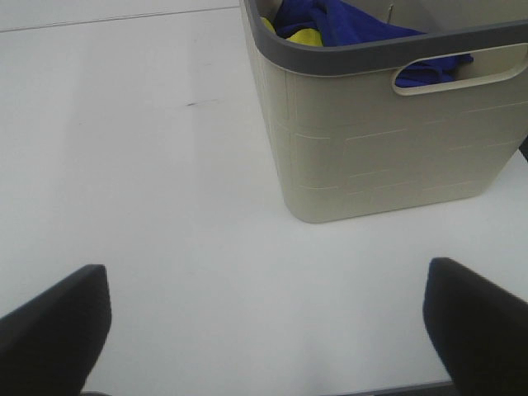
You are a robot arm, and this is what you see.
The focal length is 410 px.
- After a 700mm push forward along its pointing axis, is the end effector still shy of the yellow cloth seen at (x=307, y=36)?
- Nope.
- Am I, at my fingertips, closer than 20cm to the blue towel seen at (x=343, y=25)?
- Nope.
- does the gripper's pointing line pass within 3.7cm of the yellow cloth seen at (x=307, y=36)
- Nope.
